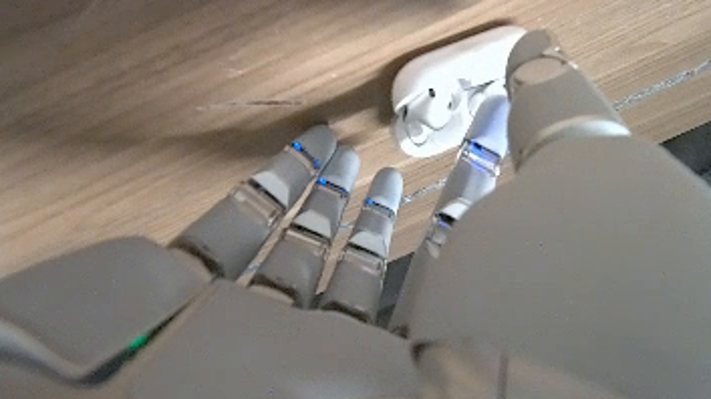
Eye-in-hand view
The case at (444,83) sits 15.5 centimetres from the camera.
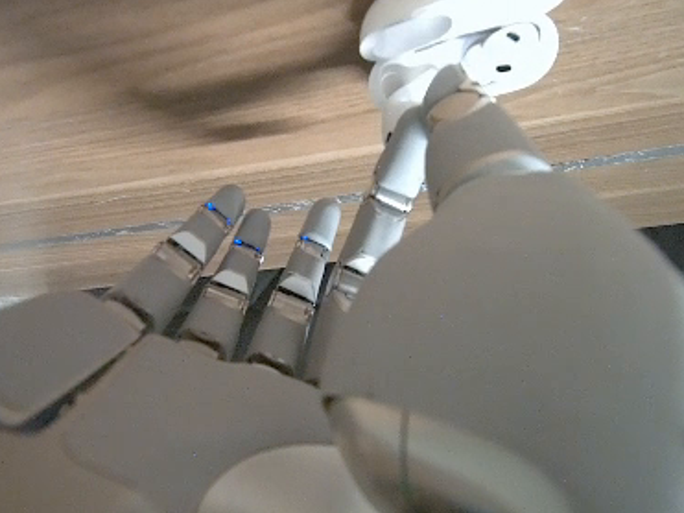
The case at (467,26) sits 13.6 centimetres from the camera.
